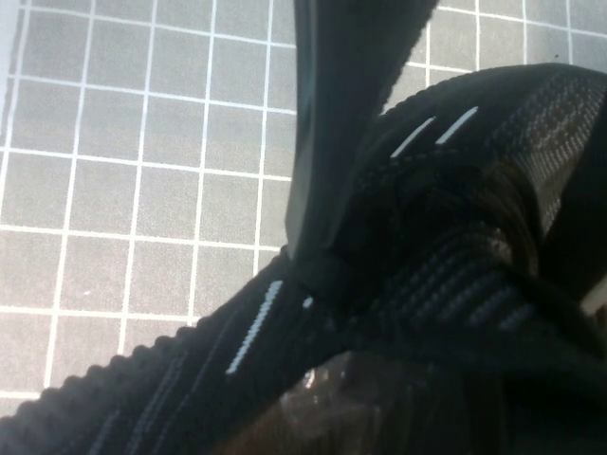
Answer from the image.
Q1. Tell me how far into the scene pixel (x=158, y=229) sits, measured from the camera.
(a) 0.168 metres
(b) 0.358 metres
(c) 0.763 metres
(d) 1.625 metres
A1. (b) 0.358 metres

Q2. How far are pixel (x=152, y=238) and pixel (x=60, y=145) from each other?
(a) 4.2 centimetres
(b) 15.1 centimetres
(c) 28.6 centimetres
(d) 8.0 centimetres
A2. (d) 8.0 centimetres

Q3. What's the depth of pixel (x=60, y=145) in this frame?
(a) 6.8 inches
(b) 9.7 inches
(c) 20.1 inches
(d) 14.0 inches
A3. (d) 14.0 inches

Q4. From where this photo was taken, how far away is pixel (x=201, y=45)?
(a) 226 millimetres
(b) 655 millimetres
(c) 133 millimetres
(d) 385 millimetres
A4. (d) 385 millimetres

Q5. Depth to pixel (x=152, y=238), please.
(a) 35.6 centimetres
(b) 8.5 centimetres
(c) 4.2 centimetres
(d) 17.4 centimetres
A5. (a) 35.6 centimetres

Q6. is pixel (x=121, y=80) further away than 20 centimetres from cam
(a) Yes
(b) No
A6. (a) Yes

